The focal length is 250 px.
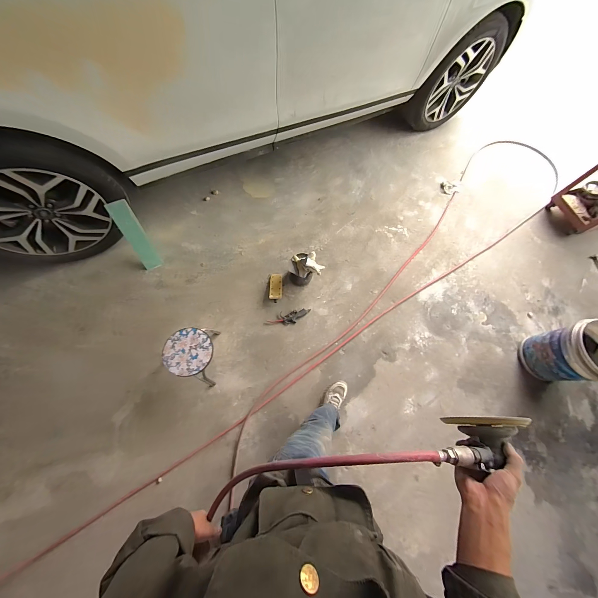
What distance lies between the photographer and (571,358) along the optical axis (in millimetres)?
1226

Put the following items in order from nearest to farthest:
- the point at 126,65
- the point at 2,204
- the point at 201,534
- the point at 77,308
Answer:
the point at 201,534
the point at 126,65
the point at 2,204
the point at 77,308

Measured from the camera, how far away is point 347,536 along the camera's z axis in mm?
259

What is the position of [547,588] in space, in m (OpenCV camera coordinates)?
(1.088, 1.268, 1.114)

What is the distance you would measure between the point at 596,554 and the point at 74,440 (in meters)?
2.475

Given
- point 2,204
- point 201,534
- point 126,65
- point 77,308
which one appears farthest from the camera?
point 77,308

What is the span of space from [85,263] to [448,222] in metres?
2.404

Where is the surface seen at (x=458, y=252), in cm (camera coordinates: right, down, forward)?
(106.9, -30.9, 170.2)

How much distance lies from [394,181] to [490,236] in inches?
30.49

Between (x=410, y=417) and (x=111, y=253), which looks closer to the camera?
(x=410, y=417)

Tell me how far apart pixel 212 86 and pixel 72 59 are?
51.9 centimetres

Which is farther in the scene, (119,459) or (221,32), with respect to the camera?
(119,459)

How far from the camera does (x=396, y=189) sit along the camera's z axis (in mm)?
1892

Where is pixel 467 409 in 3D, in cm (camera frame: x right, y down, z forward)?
(92.9, 60.9, 140.2)

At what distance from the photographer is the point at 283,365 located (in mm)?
1413

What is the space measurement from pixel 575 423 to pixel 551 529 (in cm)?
55.0

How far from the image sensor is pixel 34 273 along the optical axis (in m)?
1.528

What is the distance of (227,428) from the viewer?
4.197 feet

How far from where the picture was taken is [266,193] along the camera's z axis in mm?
1800

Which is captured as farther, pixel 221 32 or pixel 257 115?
pixel 257 115

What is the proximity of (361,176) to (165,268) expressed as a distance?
1.527 m

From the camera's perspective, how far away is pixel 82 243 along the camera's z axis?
1.498 m

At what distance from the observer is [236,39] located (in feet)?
3.530
